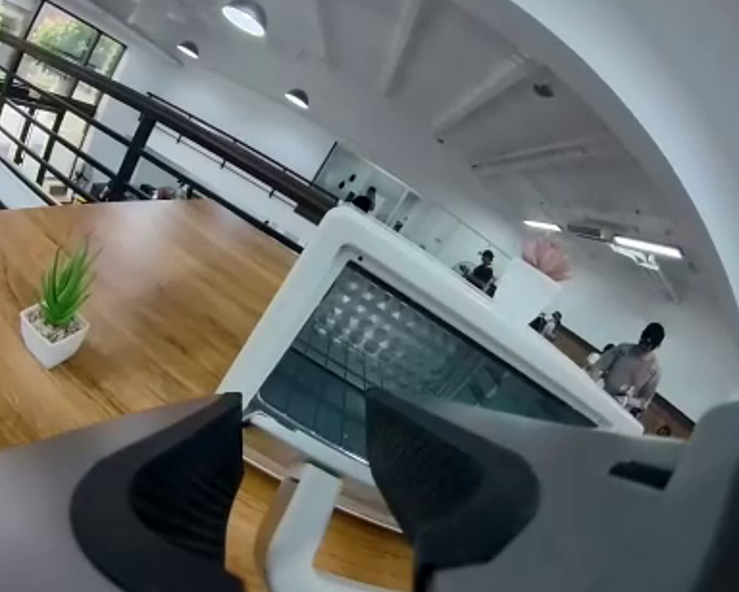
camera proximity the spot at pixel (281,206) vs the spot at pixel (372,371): the spot at pixel (372,371)
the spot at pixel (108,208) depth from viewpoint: 0.439 m
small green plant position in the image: (62,308)
